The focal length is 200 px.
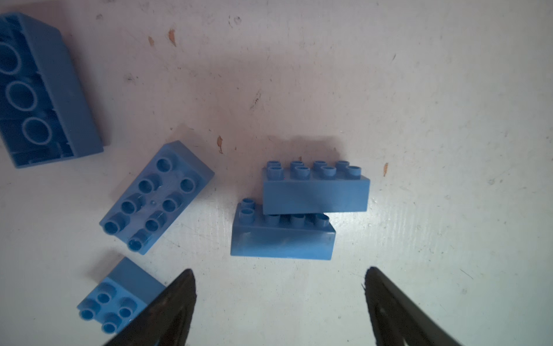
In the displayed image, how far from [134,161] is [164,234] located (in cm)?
5.3

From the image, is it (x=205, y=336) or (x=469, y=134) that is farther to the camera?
(x=205, y=336)

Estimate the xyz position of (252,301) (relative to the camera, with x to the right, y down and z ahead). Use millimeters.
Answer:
(-21, 101, 166)

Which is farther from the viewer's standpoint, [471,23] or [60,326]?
[60,326]

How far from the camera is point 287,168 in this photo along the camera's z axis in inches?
5.50

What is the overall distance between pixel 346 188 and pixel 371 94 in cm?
6.6

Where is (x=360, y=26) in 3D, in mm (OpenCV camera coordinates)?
(53, -86, 122)

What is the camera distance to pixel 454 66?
134 mm

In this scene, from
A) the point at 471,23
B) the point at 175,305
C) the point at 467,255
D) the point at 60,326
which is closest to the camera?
the point at 175,305

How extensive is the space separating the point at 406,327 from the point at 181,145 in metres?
0.138

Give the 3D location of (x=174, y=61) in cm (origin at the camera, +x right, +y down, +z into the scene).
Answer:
(-6.2, -6.3, 11.8)

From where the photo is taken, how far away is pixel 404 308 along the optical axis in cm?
6.9

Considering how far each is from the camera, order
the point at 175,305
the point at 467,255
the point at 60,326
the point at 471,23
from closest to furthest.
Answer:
the point at 175,305 < the point at 471,23 < the point at 60,326 < the point at 467,255

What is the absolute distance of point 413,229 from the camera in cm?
16.2

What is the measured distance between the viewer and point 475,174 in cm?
15.5

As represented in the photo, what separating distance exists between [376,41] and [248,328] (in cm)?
22.9

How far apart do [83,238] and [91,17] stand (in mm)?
131

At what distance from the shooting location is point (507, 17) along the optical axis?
0.129 meters

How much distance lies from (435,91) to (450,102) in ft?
0.046

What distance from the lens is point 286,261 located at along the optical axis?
15.9 cm

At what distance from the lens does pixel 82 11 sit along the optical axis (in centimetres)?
10.8

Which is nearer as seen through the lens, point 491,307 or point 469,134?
point 469,134

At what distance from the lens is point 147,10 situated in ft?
0.363
